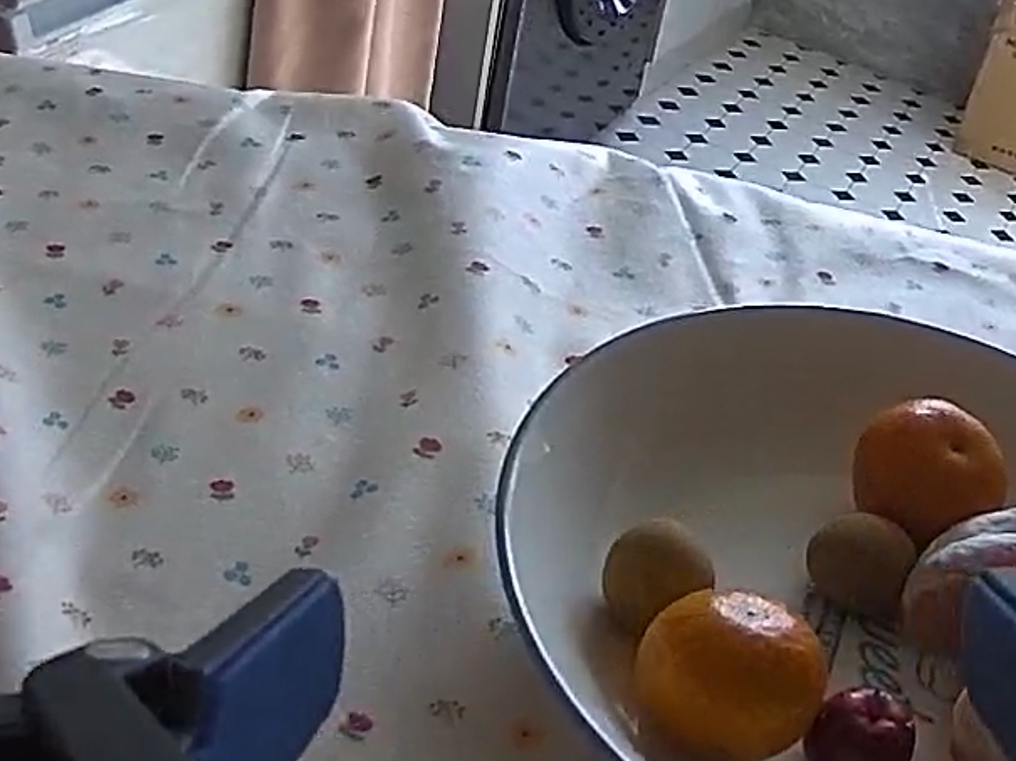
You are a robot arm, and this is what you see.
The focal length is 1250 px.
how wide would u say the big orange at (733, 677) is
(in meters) 0.039m
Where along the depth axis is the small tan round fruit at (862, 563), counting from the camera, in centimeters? 30.2cm
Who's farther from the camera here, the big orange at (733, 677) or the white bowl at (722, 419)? the white bowl
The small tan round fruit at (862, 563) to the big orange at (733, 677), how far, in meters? 0.065m
